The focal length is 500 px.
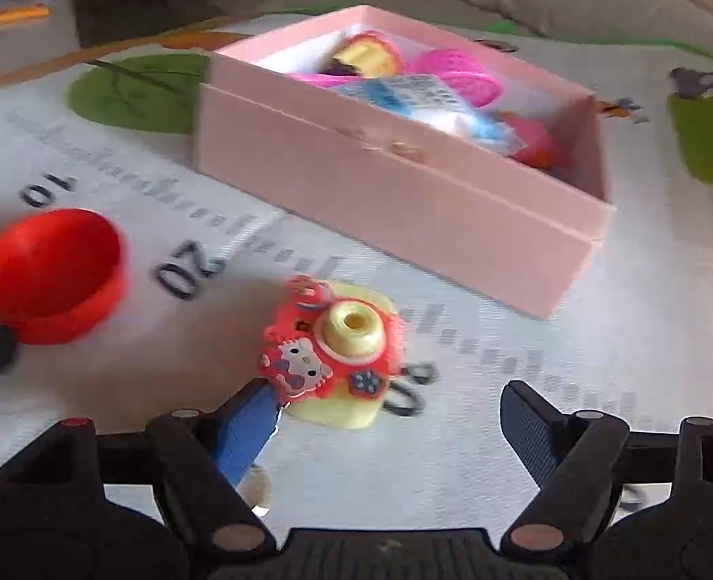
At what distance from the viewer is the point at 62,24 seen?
0.702 metres

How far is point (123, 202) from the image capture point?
0.742 ft

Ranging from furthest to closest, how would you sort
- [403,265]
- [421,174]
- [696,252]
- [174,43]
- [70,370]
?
[174,43] → [696,252] → [403,265] → [421,174] → [70,370]

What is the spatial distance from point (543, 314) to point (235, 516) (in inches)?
7.60

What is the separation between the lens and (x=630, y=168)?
41.1 cm

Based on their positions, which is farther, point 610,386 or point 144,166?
point 144,166

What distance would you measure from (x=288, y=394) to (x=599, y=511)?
106 millimetres

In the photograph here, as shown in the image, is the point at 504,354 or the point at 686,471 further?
the point at 504,354

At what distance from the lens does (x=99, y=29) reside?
1.318 metres

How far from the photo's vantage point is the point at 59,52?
0.609 metres

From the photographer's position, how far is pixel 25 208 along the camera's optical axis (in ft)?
0.679

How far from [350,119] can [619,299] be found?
0.580 ft

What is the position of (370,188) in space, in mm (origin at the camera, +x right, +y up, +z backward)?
(6, 45, -221)

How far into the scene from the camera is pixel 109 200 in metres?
0.225

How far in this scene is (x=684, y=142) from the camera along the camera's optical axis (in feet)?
1.459

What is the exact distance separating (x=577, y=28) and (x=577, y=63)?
0.580 meters

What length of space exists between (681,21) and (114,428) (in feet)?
4.070

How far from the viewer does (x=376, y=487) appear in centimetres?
15.5

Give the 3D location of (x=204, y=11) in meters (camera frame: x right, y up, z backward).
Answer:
(-0.498, 0.875, -1.380)

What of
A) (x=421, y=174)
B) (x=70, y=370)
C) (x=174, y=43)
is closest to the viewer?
(x=70, y=370)

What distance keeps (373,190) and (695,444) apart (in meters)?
0.173

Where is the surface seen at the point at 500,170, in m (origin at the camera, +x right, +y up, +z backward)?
(0.058, 0.048, -0.194)

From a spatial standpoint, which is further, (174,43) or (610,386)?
(174,43)
